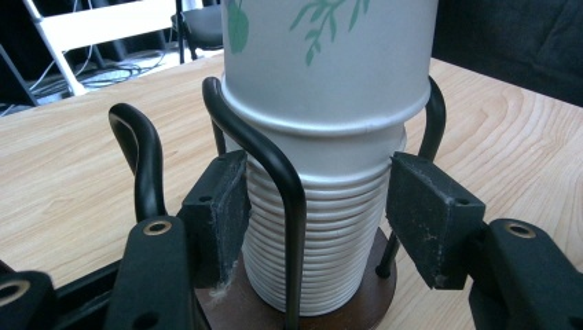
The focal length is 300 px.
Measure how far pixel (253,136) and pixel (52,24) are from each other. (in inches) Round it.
About 69 inches.
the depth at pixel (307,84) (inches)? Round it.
About 3 inches.
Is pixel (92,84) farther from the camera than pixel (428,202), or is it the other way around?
Pixel (92,84).
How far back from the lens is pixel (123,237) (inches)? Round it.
About 8 inches.
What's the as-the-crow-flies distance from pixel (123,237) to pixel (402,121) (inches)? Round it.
About 8 inches.
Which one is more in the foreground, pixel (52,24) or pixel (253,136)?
Pixel (253,136).
